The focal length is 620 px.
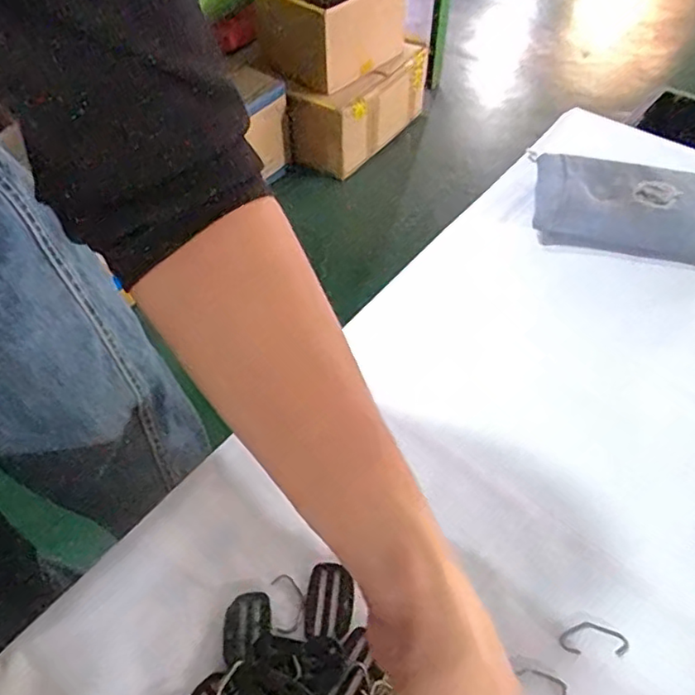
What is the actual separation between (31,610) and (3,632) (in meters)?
0.024

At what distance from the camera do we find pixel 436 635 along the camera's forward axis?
0.229 metres

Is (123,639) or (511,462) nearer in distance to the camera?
(123,639)

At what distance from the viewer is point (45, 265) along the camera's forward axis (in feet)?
1.349

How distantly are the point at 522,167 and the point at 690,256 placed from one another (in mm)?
186

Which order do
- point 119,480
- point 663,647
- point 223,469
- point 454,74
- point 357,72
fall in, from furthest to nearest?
point 454,74 → point 357,72 → point 119,480 → point 223,469 → point 663,647

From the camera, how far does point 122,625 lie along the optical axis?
0.359m

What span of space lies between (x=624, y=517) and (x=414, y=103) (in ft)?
5.209

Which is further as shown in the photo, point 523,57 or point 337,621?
point 523,57

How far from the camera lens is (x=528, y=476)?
1.388ft

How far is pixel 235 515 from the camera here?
40.3 centimetres

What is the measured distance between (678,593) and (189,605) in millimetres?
295

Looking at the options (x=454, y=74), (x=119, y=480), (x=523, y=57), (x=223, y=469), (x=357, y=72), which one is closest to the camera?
(x=223, y=469)

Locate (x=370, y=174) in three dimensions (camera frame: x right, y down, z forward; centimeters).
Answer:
(6.0, -45.8, 166.8)

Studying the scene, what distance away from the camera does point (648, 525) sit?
397 millimetres

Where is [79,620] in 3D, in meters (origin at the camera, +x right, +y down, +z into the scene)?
(-0.157, 0.160, 0.359)

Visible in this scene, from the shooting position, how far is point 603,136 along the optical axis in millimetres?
728

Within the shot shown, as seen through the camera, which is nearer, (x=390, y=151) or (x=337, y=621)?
(x=337, y=621)

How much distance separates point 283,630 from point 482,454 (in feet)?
0.575

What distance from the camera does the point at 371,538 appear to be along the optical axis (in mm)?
245

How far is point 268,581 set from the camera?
375 mm

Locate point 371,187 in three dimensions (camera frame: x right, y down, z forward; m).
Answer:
(0.064, -0.417, 1.639)

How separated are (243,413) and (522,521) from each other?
0.223 metres
